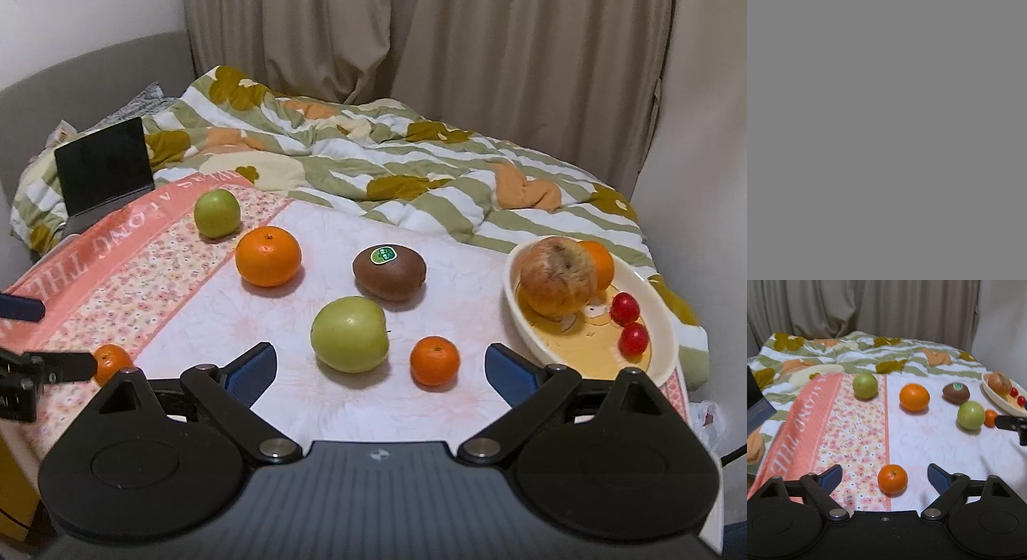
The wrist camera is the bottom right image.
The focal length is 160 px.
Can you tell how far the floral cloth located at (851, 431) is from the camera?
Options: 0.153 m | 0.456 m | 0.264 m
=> 0.264 m
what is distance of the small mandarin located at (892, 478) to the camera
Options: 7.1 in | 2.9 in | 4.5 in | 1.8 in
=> 7.1 in
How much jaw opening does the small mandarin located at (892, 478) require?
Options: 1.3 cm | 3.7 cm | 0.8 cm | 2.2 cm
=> 3.7 cm
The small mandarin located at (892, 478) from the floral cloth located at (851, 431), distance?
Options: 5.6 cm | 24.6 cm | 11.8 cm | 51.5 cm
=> 11.8 cm
